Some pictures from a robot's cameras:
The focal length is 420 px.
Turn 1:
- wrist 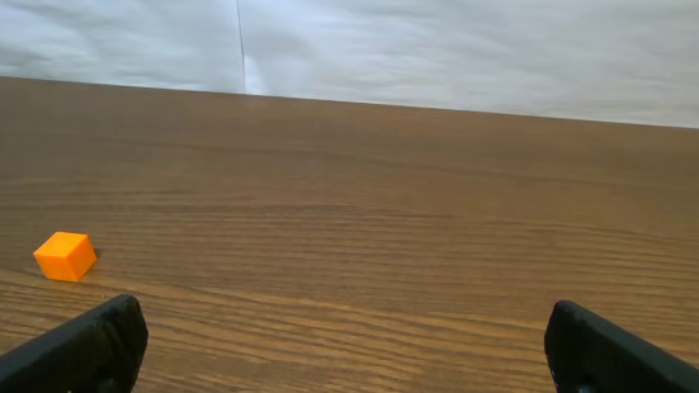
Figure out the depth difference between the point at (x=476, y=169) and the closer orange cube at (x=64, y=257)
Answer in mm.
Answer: The front-to-back separation from the orange cube at (x=64, y=257) back to the point at (x=476, y=169) is 174 millimeters.
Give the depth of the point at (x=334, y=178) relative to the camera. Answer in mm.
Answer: The camera is separated from the point at (x=334, y=178) by 455 millimeters.
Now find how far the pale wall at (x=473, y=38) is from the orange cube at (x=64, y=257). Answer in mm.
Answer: Between the orange cube at (x=64, y=257) and the pale wall at (x=473, y=38), the distance is 527 millimeters.
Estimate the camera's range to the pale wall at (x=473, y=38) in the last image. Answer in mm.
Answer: Seen from the camera, the pale wall at (x=473, y=38) in the last image lies at a depth of 561 millimeters.
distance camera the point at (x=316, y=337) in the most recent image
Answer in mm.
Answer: The depth at the point at (x=316, y=337) in the most recent image is 285 millimeters.
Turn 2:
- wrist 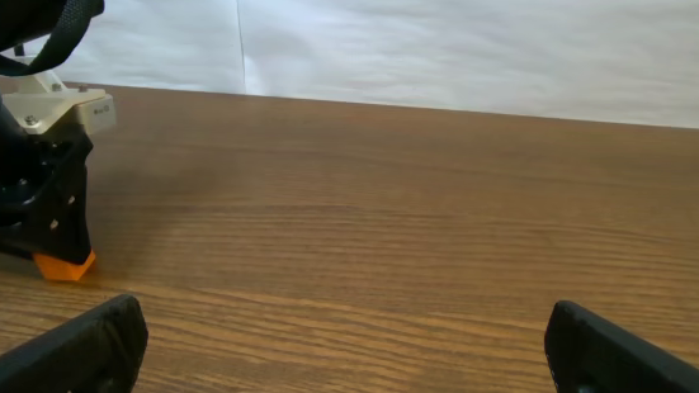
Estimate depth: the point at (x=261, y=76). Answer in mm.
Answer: The camera is separated from the point at (x=261, y=76) by 624 millimeters.
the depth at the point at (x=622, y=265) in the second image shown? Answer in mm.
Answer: Seen from the camera, the point at (x=622, y=265) in the second image shown lies at a depth of 359 millimeters.
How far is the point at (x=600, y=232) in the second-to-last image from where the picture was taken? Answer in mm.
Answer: The picture puts the point at (x=600, y=232) in the second-to-last image at a depth of 393 millimeters.
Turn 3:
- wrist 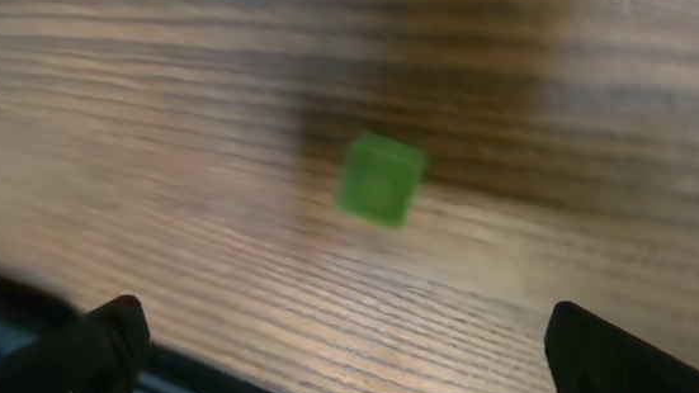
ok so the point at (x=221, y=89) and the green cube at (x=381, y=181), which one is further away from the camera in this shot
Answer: From the camera's viewpoint, the farther of the point at (x=221, y=89) and the green cube at (x=381, y=181) is the point at (x=221, y=89).
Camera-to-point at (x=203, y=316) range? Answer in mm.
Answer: From where the picture was taken, the point at (x=203, y=316) is about 214 millimeters away.
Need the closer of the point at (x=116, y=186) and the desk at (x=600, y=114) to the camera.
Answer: When the point at (x=116, y=186) and the desk at (x=600, y=114) are compared by distance to the camera, the closer is the desk at (x=600, y=114).
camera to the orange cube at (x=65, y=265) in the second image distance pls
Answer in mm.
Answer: The distance between the camera and the orange cube at (x=65, y=265) in the second image comes out to 304 millimeters.
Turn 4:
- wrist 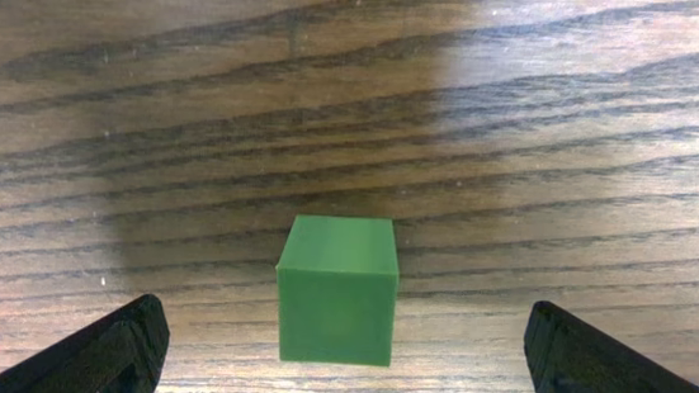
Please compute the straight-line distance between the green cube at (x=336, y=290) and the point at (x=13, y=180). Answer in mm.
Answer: Measured in 3D, the distance from the green cube at (x=336, y=290) to the point at (x=13, y=180) is 93 millimeters.
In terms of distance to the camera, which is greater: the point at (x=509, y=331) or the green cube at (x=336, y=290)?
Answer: Of the point at (x=509, y=331) and the green cube at (x=336, y=290), the one farther from the camera is the point at (x=509, y=331).
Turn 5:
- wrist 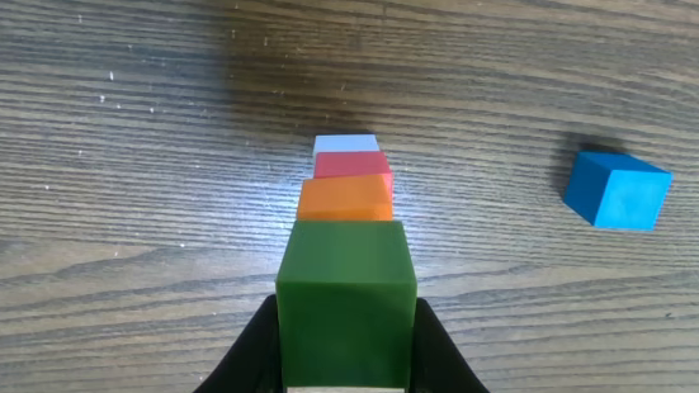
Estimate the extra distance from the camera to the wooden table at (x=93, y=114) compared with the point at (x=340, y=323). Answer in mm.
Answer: From the viewpoint, the wooden table at (x=93, y=114) is farther than the point at (x=340, y=323) by approximately 93 millimeters.
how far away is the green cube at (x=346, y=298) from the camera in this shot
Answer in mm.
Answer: The green cube at (x=346, y=298) sits 81 millimeters from the camera.
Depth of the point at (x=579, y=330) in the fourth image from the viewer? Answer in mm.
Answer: From the look of it, the point at (x=579, y=330) in the fourth image is 82 millimeters from the camera.
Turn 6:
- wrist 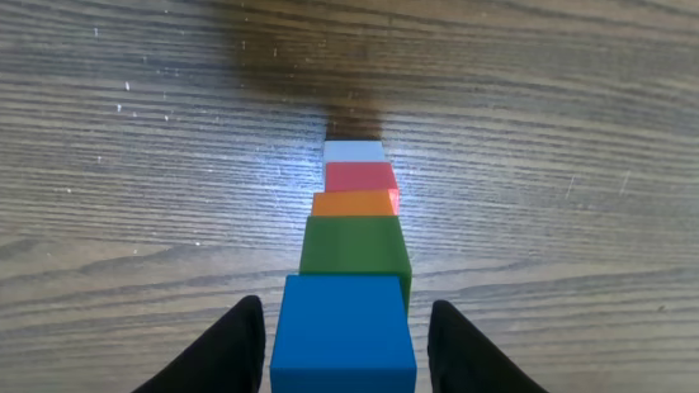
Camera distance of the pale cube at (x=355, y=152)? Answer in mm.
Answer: Looking through the camera, the pale cube at (x=355, y=152) is about 176 millimeters away.
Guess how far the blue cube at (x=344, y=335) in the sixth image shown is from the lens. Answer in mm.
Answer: From the look of it, the blue cube at (x=344, y=335) in the sixth image shown is 80 millimeters from the camera.
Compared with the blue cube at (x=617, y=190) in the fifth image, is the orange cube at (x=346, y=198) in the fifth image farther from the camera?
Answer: No
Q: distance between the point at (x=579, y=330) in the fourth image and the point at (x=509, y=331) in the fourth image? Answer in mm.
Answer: The distance of the point at (x=579, y=330) in the fourth image from the point at (x=509, y=331) in the fourth image is about 43 millimeters.
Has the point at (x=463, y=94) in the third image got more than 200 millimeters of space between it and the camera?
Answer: No
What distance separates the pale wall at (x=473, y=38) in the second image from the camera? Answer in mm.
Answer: The distance from the camera to the pale wall at (x=473, y=38) in the second image is 561 millimeters.
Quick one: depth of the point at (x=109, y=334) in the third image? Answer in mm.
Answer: The point at (x=109, y=334) in the third image is at a depth of 84 millimeters.
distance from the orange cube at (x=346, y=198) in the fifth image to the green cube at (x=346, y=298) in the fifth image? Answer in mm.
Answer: Taking depth into account, the orange cube at (x=346, y=198) in the fifth image and the green cube at (x=346, y=298) in the fifth image are 43 millimeters apart.
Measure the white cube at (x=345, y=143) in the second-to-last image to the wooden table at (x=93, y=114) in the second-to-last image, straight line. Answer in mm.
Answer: The white cube at (x=345, y=143) in the second-to-last image and the wooden table at (x=93, y=114) in the second-to-last image are 110 millimeters apart.
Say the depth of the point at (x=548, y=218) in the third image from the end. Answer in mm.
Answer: The camera sees the point at (x=548, y=218) in the third image from the end at a depth of 110 millimeters.
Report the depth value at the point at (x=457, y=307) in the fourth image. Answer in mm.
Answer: The point at (x=457, y=307) in the fourth image is at a depth of 121 millimeters.
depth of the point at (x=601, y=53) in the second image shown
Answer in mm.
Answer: The camera sees the point at (x=601, y=53) in the second image shown at a depth of 555 millimeters.
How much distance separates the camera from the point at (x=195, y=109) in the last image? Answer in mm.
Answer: Relative to the camera, the point at (x=195, y=109) in the last image sits at a depth of 182 millimeters.
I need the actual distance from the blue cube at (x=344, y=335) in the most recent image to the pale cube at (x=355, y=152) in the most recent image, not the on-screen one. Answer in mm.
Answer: In the real scene, the blue cube at (x=344, y=335) in the most recent image and the pale cube at (x=355, y=152) in the most recent image are separated by 106 millimeters, point to point.
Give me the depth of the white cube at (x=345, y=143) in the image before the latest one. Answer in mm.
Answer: The distance from the camera to the white cube at (x=345, y=143) in the image before the latest one is 166 millimeters.
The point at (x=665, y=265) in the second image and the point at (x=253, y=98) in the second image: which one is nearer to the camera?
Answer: The nearer to the camera, of the point at (x=665, y=265) in the second image and the point at (x=253, y=98) in the second image, is the point at (x=665, y=265) in the second image.
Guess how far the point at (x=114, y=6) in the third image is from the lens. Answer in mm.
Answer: The range from the camera to the point at (x=114, y=6) in the third image is 179 millimeters.
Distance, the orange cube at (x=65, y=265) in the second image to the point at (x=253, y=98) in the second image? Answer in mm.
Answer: In the real scene, the orange cube at (x=65, y=265) in the second image and the point at (x=253, y=98) in the second image are separated by 384 millimeters, point to point.
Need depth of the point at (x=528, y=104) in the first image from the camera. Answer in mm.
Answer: The z-distance from the camera to the point at (x=528, y=104) in the first image is 606 millimeters.
